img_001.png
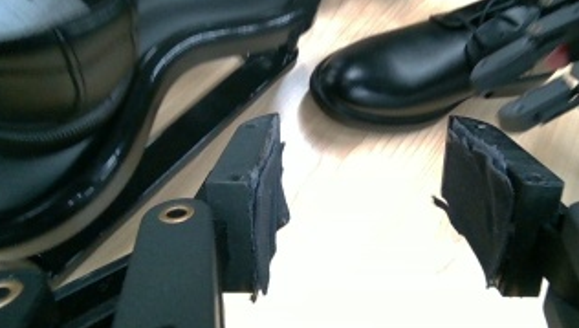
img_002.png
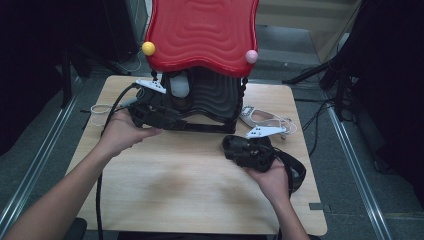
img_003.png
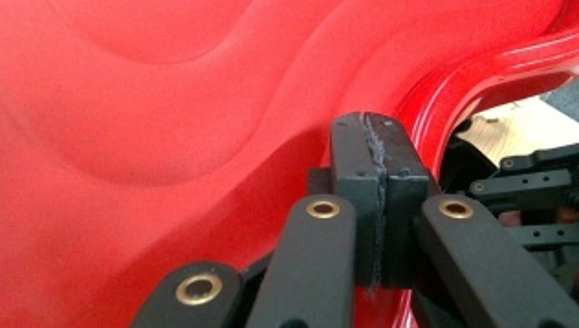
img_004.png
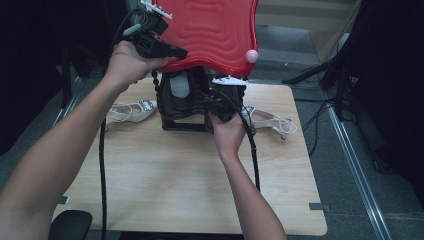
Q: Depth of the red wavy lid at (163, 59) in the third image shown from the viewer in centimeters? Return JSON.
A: {"value_cm": 10.0}
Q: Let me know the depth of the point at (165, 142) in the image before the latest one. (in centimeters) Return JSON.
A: {"value_cm": 10.1}
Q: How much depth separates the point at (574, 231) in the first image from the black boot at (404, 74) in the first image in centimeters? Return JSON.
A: {"value_cm": 24.9}
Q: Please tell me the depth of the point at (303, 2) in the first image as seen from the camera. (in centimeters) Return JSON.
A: {"value_cm": 25.7}
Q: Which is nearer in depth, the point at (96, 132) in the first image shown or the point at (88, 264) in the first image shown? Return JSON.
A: {"value": "point at (96, 132) in the first image shown"}
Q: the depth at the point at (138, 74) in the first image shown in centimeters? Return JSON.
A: {"value_cm": 20.6}
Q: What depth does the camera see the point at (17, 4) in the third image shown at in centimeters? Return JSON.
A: {"value_cm": 8.5}
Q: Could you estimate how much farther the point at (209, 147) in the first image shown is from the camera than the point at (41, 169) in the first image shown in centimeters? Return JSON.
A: {"value_cm": 13.7}
